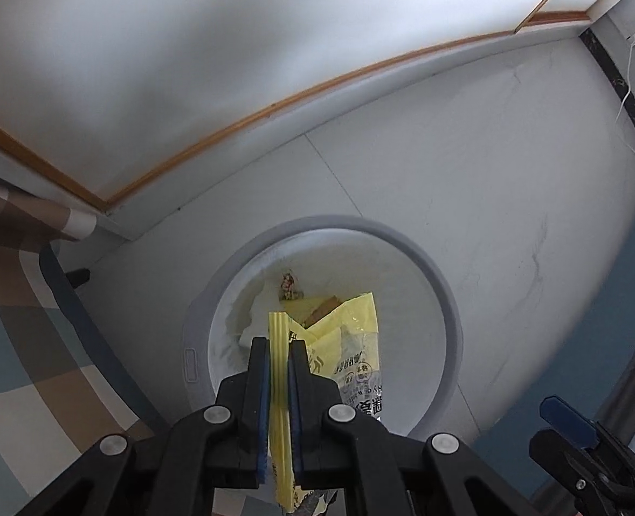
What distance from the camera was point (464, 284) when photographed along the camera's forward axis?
509 millimetres

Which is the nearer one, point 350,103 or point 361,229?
point 361,229

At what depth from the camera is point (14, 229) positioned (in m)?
0.19

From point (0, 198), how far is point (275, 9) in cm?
25.0

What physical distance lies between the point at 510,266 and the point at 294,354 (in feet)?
1.81

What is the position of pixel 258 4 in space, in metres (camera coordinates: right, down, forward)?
(-0.035, -0.183, 0.185)

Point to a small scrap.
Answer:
[288, 284]

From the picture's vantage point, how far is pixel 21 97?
0.12 meters

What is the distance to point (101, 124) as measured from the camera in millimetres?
200

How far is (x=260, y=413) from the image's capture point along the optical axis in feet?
0.25

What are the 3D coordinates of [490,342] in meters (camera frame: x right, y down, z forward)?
(0.301, 0.140, 0.505)

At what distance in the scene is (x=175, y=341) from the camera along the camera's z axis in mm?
424

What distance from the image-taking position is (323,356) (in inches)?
6.32

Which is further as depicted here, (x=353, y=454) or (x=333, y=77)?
(x=333, y=77)

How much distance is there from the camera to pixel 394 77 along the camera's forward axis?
45.2 centimetres

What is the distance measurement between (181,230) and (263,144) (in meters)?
0.17

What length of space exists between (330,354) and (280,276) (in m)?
0.10

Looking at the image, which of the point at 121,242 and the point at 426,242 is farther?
the point at 426,242
